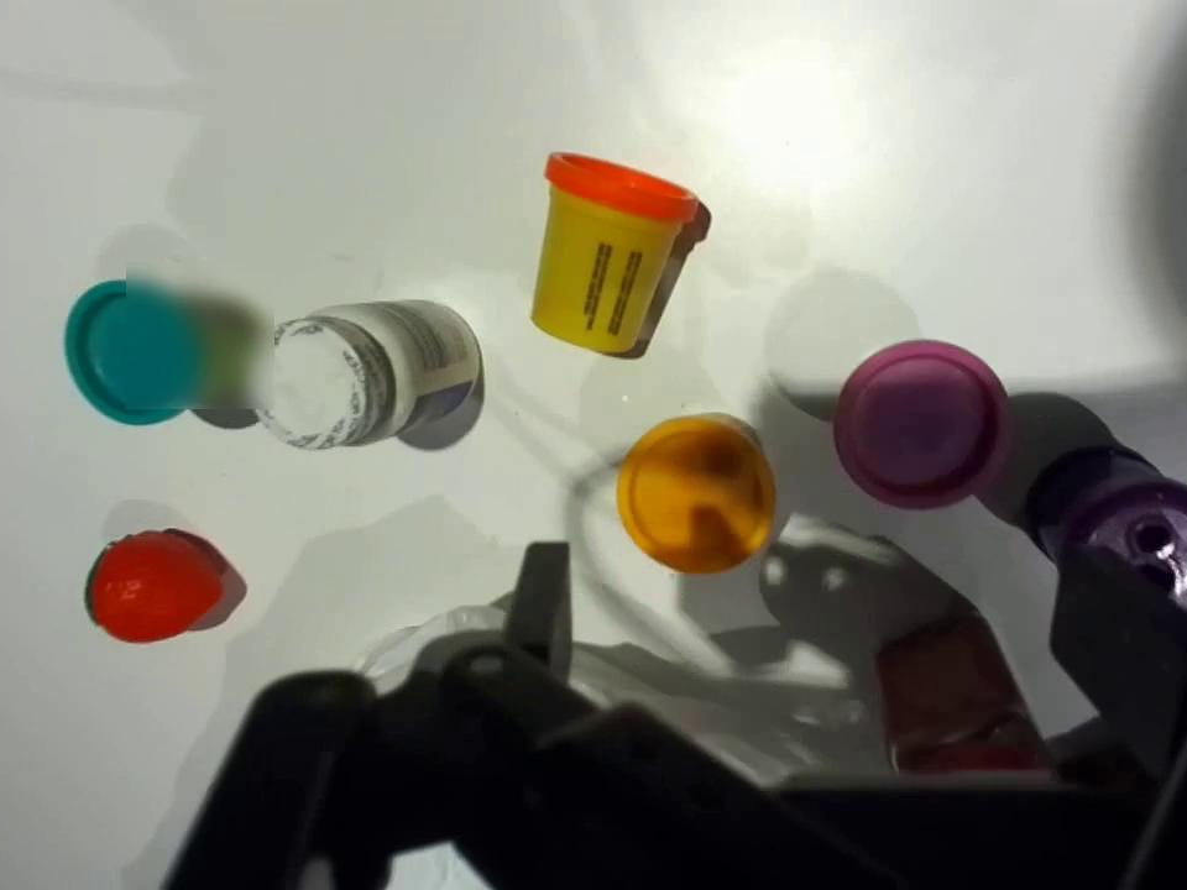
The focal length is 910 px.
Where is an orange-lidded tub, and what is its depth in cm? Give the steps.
Location: (696, 495)
Opposite edges: (615, 494), (775, 494)
Span in the image = 775 - 615 = 160 px
Physical span: about 5.1 cm
Distance from the camera = focal length * physical span / span in the image = 910 * 5.1 / 160 = 29.0 cm
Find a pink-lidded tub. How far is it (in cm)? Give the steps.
Location: (921, 424)
Opposite edges: (832, 424), (1008, 424)
Span in the image = 1008 - 832 = 176 px
Physical span: about 5.2 cm
Distance from the camera = focal length * physical span / span in the image = 910 * 5.2 / 176 = 26.9 cm
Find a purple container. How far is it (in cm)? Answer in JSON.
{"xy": [1160, 532], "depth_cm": 25.2}
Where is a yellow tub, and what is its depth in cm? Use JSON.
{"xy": [607, 266], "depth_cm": 29.2}
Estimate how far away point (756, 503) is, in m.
0.287
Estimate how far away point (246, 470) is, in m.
0.385
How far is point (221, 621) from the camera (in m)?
0.406
